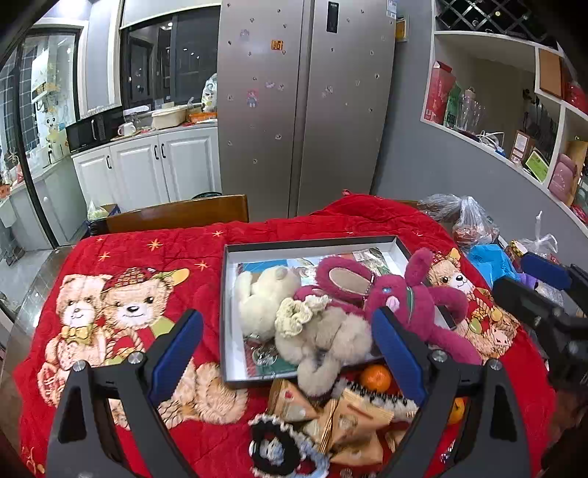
**Question:** quick q: the cream plush @ column 261, row 298 under 8 inches from the cam? Return JSON.
**Answer:** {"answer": false}

**Question:** distance camera the cream scrunchie @ column 301, row 313
[inches] Return JSON.
**Answer:** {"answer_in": 8.2}

**Question:** In three-dimensional space, how far apart are the red bear quilt @ column 147, row 265 and the beige fluffy plush @ column 323, row 342 in inches? Return JSON.
**Answer:** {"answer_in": 12.9}

**Question:** The red bear quilt @ column 147, row 265 and the wooden chair @ column 180, row 215: how much farther off is the second one in inches? Return JSON.
**Answer:** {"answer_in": 7.0}

**Question:** distance camera the beige fluffy plush @ column 323, row 342
[inches] Return JSON.
**Answer:** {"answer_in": 7.9}

**Question:** If you measured from the camera, how much farther would the point at column 317, row 159 be than the point at column 280, row 118 in inches? Return JSON.
**Answer:** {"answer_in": 6.5}

